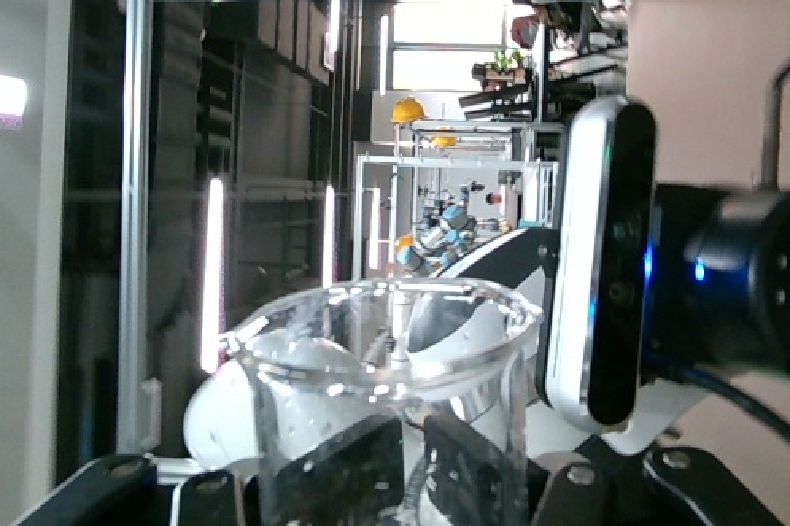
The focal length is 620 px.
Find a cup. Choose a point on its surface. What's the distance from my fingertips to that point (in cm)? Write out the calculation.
Where the fingertips would meet: pixel (419, 417), depth ~ 16.4 cm
Cup: pixel (387, 382), depth ~ 9.8 cm
Ahead = object depth - fingertip depth = 9.8 - 16.4 = -6.6 cm
Right of the fingertips ~ -0.1 cm
Down from the fingertips ~ -3.0 cm
Total distance = sqrt(ahead**2 + right**2 + down**2) = sqrt((-6.6)**2 + (-0.1)**2 + (-3.0)**2) = 7.3 cm
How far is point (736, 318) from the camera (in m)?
0.22
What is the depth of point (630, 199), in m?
0.23
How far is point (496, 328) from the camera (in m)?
0.13
